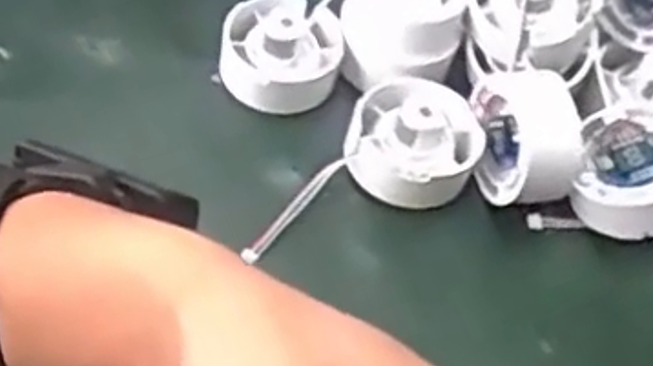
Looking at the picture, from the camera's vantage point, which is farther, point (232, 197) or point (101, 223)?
point (232, 197)

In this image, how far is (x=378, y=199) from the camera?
0.456 meters

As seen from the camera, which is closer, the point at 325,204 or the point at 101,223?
the point at 101,223

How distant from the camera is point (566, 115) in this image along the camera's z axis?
43.1 cm

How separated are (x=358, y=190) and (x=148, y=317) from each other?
17.5cm

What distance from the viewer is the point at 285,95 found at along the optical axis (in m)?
0.473

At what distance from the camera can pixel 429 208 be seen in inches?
18.03

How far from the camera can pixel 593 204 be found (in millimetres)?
445

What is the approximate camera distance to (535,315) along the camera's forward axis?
440 millimetres

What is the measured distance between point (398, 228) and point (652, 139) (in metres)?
0.110

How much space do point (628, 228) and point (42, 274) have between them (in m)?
0.251

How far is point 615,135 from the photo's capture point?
18.27 inches

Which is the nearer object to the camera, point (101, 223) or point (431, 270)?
point (101, 223)

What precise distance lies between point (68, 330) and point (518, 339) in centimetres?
19.9

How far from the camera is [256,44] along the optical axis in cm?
47.8

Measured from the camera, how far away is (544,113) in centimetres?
43.4

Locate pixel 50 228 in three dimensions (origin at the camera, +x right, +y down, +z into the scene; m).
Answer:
(-0.085, 0.014, 0.315)

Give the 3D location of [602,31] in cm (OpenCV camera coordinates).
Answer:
(12.5, -7.0, 50.5)

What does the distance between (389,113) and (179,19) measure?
0.185 m

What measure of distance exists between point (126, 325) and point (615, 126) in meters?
0.253

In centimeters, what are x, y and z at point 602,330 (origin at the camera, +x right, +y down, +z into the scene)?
(10.8, 5.9, 43.9)
